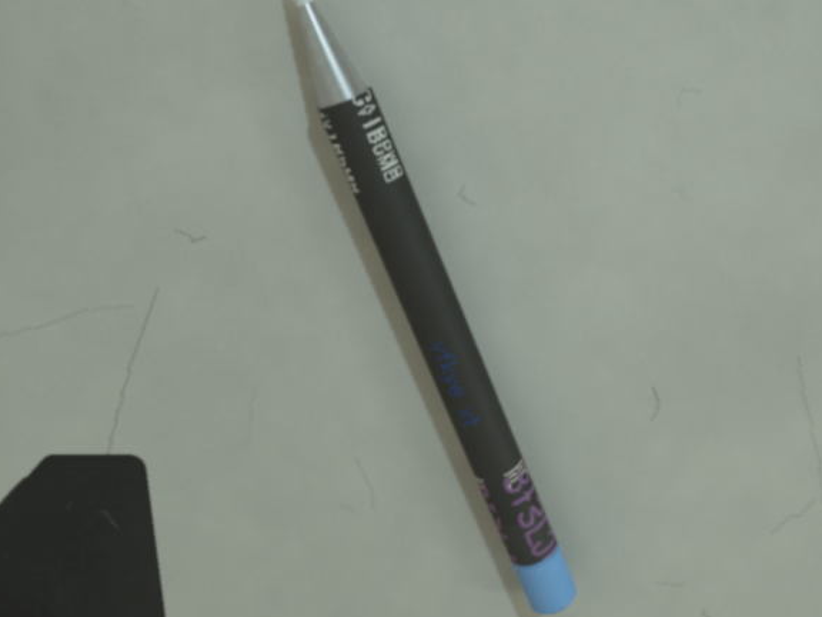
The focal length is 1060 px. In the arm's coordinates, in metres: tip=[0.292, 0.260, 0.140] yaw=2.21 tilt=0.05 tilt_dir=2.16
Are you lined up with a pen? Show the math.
Pen: pixel (433, 310)
Going straight down, the gripper lands at: (540, 228)
Gap right in the picture ~ -0.021 m
Gap up in the picture ~ -0.013 m
Picture right, in the arm's axes = (cos(yaw), sin(yaw)) = (cos(2.21), sin(2.21)) = (-0.597, 0.803)
Picture up, in the arm's axes = (-sin(yaw), cos(yaw)) = (-0.803, -0.597)
Move = gap right * picture right + gap up * picture up = -0.021 * (-0.597, 0.803) + (-0.013) * (-0.803, -0.597) = (0.023, -0.009) m
New position = tip + move = (0.292, 0.260) + (0.023, -0.009) = (0.315, 0.251) m
Distance to move = sqrt(0.023**2 + (-0.009)**2) = 0.025 m
Lined up (within 0.02 m)? 0.025 >= 0.02, so no
